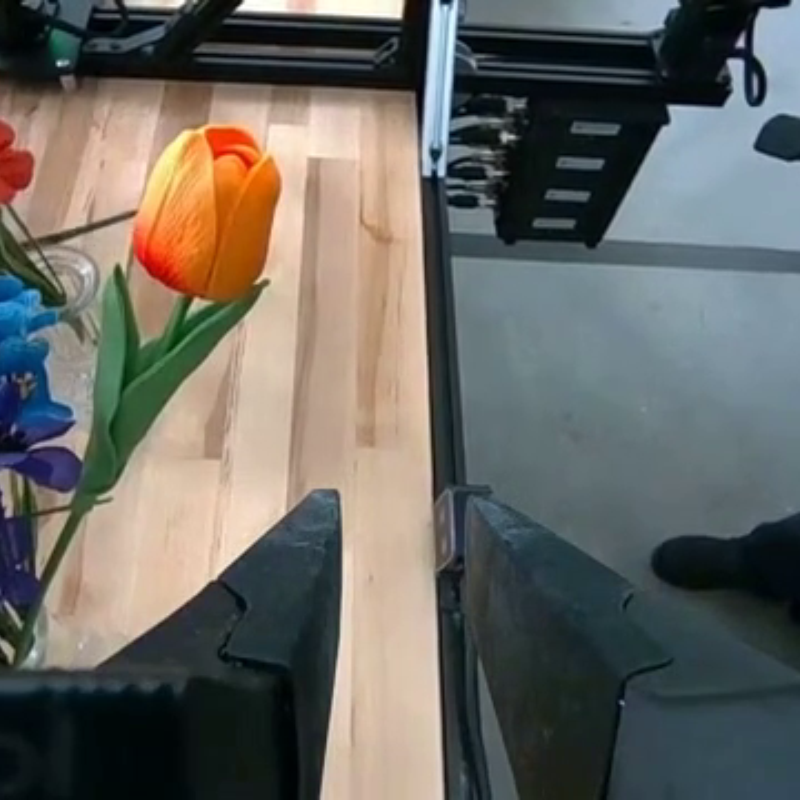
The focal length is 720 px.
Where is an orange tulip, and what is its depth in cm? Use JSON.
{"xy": [216, 185], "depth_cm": 17.0}
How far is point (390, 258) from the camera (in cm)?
56.7
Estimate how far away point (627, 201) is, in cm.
189.2
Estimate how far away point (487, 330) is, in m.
1.664
